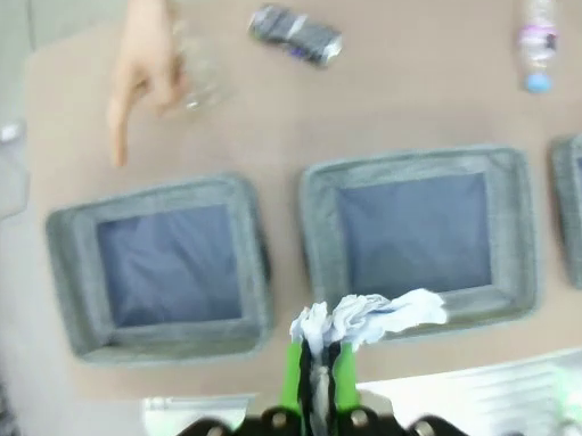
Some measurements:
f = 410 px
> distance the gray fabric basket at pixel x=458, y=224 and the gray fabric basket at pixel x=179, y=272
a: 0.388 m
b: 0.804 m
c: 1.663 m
a
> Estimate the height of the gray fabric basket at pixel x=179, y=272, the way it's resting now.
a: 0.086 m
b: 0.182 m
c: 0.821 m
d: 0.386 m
a
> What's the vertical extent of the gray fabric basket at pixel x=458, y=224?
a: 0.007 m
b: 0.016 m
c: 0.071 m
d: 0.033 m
c
